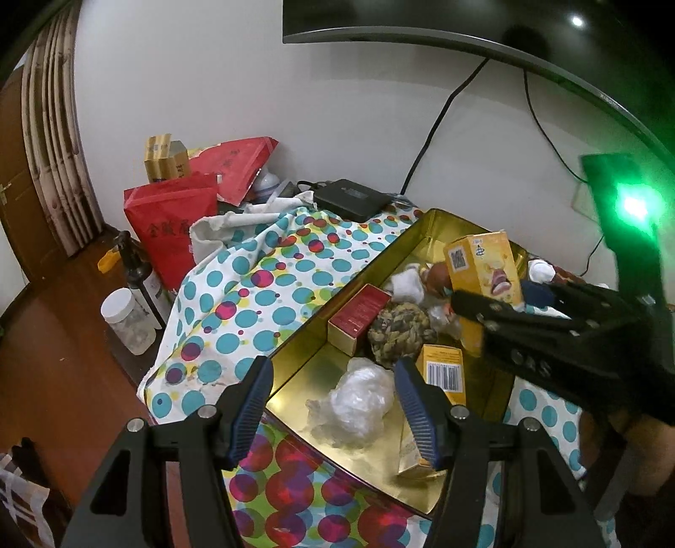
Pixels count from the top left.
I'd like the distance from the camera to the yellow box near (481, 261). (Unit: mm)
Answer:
152 mm.
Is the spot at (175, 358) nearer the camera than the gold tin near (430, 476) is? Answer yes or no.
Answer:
No.
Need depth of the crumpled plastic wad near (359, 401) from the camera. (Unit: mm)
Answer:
153 mm.
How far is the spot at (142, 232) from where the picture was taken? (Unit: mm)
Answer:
319 mm.
